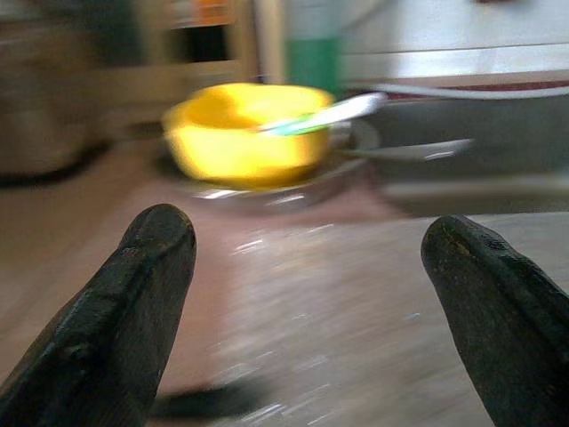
pixel 523,383 / the utensil seen at 329,113 distance: 140 millimetres
the utensil seen at 329,113 distance to camera: 177 millimetres
sensor-to-pixel 38,44 distance: 263 millimetres
nearest pick (pixel 309,287, pixel 244,204): pixel 309,287
pixel 359,151 depth value: 245 millimetres
Distance (pixel 38,44, pixel 521,366): 336 millimetres
pixel 309,287–pixel 359,151 distance: 121 millimetres
pixel 521,366 camera depth: 64 millimetres
